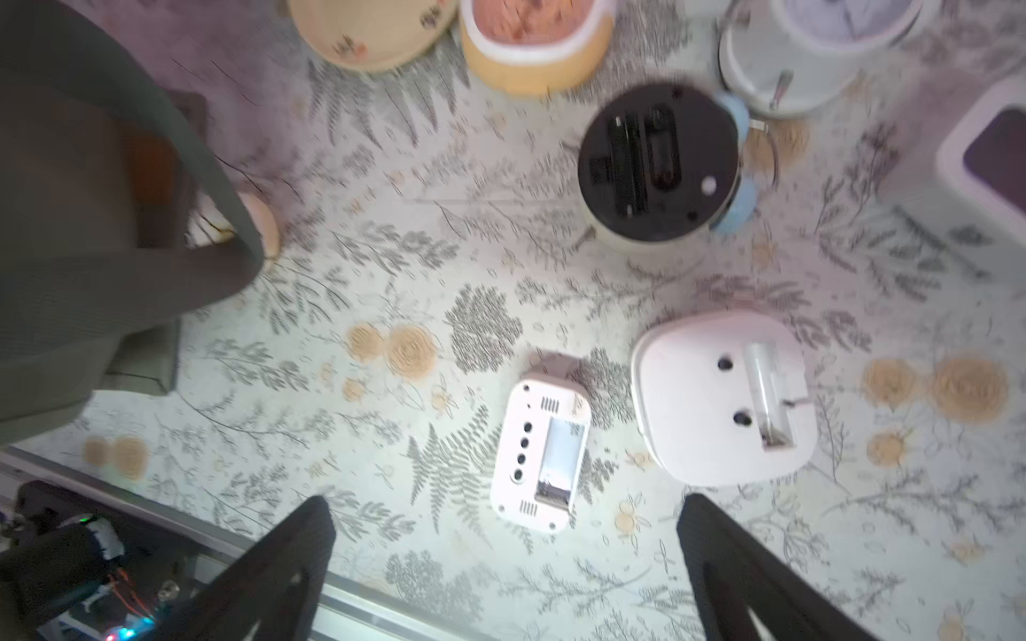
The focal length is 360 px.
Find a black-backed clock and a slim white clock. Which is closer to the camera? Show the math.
Black-backed clock: at (657, 167), depth: about 20.1 cm
Slim white clock: at (541, 455), depth: about 23.6 cm
Depths: 20.1 < 23.6
Answer: black-backed clock
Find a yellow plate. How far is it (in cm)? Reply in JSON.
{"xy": [366, 28], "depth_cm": 28.5}
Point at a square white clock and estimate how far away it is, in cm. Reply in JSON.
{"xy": [721, 398], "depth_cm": 20.7}
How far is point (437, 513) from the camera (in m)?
0.278
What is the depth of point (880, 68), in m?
0.226
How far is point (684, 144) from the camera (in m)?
0.198
